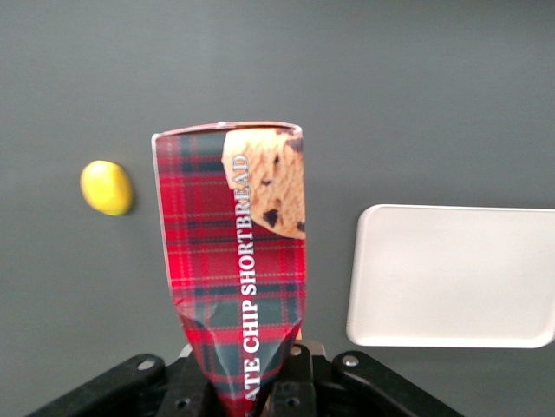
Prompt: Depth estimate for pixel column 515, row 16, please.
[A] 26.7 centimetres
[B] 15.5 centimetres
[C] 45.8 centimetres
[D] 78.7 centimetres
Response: C

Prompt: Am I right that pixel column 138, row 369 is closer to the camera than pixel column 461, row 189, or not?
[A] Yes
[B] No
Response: A

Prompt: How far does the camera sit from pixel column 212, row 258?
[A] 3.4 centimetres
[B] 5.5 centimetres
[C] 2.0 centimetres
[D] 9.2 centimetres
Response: D

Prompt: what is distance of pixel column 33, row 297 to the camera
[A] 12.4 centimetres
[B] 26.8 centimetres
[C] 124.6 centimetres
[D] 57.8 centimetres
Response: D

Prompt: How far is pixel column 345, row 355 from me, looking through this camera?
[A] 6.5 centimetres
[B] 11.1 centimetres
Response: B

